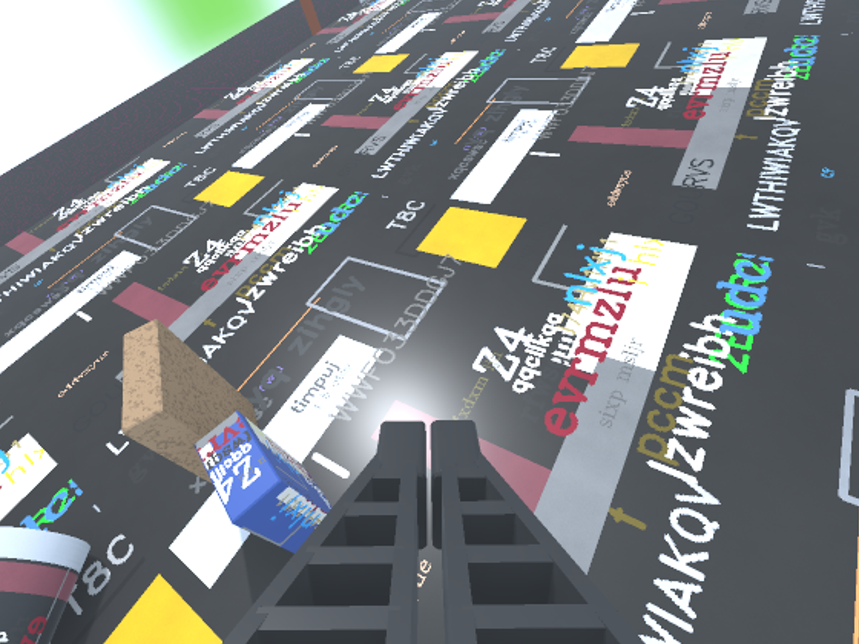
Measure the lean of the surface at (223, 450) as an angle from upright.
approx. 90 degrees
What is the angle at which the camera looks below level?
approx. 48 degrees
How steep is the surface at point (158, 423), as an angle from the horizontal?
approx. 89 degrees
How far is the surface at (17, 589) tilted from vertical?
approx. 23 degrees
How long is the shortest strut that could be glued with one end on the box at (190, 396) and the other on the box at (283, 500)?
approx. 0.5 cm
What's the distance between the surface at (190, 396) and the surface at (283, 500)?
approx. 8.6 cm
